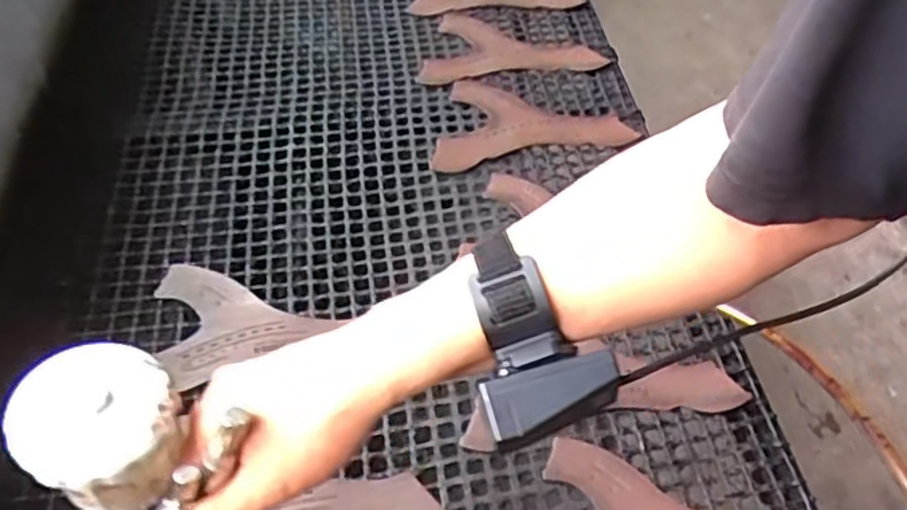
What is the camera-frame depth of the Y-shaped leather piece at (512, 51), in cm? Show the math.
Opposite edges: (417, 76), (610, 59)
Real size parallel to the image plane ≈ 23.5 cm
Apparent size = √((610 − 417)² + (76 − 59)²) = 194 px
Focal length ≈ 770 px
Depth = focal length × real size / apparent size = 770 × 23.5 / 194 = 93.3 cm
